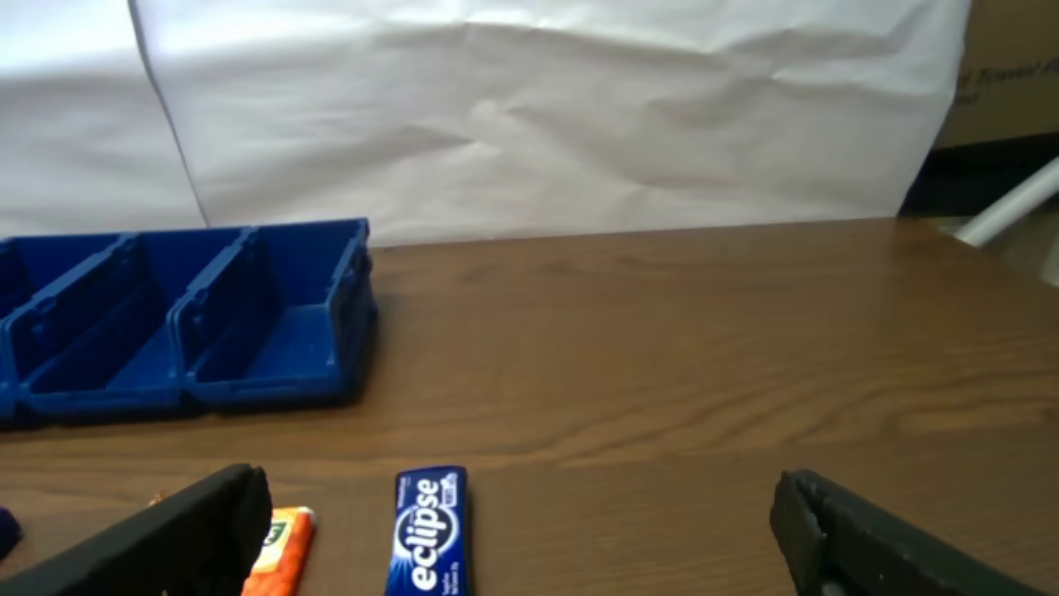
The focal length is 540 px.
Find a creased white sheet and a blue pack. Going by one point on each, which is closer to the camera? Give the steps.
Creased white sheet: at (93, 176), depth ≈ 54.0 cm
Blue pack: at (432, 523), depth ≈ 26.4 cm
Comparison: 26.4 < 54.0
Answer: blue pack
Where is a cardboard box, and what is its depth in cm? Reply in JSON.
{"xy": [1005, 106], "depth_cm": 64.5}
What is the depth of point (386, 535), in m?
0.285
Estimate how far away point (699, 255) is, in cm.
57.4
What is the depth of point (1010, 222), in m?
0.690
